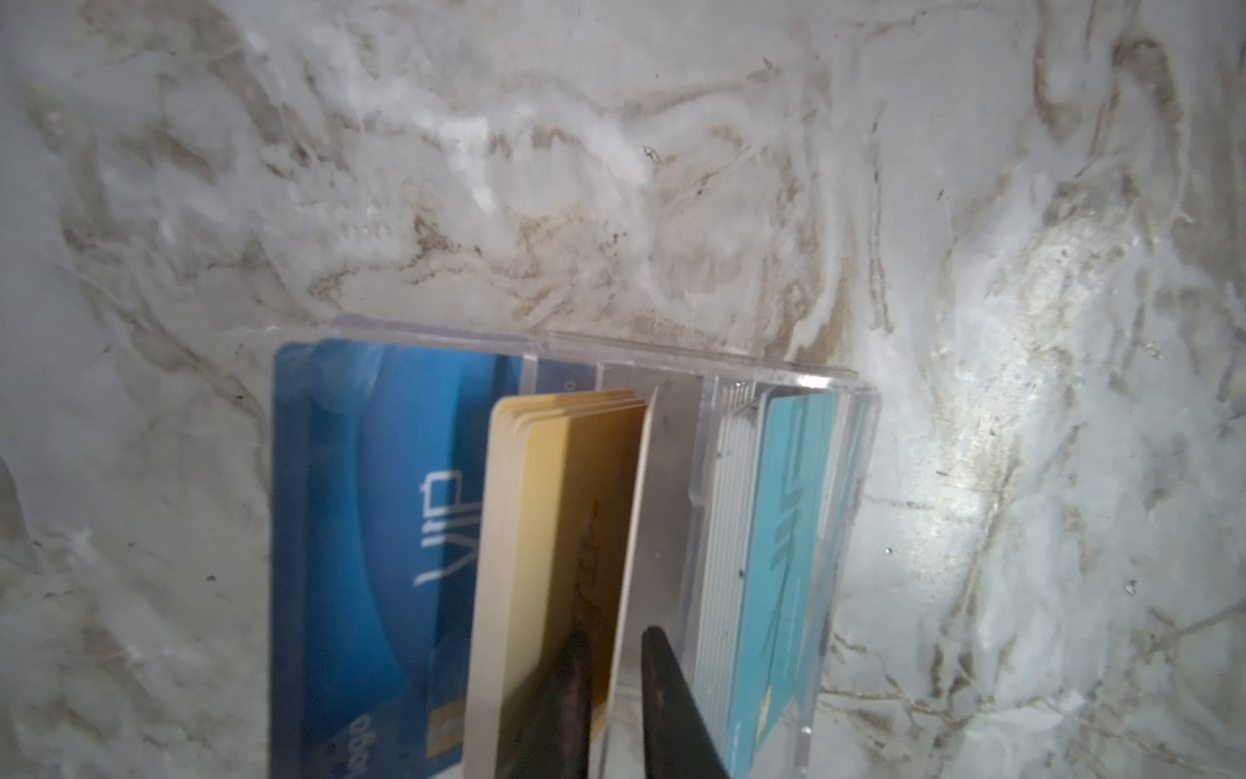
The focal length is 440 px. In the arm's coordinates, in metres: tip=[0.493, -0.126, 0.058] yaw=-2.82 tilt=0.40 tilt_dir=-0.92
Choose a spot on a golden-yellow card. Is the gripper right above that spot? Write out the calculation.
Golden-yellow card: pixel (560, 485)
Where the gripper would land: (615, 641)
Gap right in the picture ≈ -0.007 m
Gap up in the picture ≈ 0.040 m
Picture right, in the arm's axes = (cos(yaw), sin(yaw)) = (cos(-2.82), sin(-2.82)) = (-0.949, -0.316)
Picture up, in the arm's axes = (-sin(yaw), cos(yaw)) = (0.316, -0.949)
Move = gap right × picture right + gap up × picture up = -0.007 × (-0.949, -0.316) + 0.040 × (0.316, -0.949) = (0.019, -0.036) m
Target = tip + move = (0.493, -0.126) + (0.019, -0.036) = (0.512, -0.162) m
Distance to move = √(0.019² + (-0.036)²) = 0.041 m
Lined up (within 0.02 m)? 0.041 ≥ 0.02, so no
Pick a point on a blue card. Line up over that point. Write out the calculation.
Blue card: pixel (377, 505)
Where the gripper would land: (615, 641)
Gap right in the picture ≈ -0.038 m
Gap up in the picture ≈ 0.037 m
Picture right, in the arm's axes = (cos(yaw), sin(yaw)) = (cos(-2.82), sin(-2.82)) = (-0.949, -0.316)
Picture up, in the arm's axes = (-sin(yaw), cos(yaw)) = (0.316, -0.949)
Move = gap right × picture right + gap up × picture up = -0.038 × (-0.949, -0.316) + 0.037 × (0.316, -0.949) = (0.048, -0.023) m
Target = tip + move = (0.493, -0.126) + (0.048, -0.023) = (0.541, -0.149) m
Distance to move = √(0.048² + (-0.023)²) = 0.053 m
Lined up before moving (within 0.02 m)? 0.053 ≥ 0.02, so no
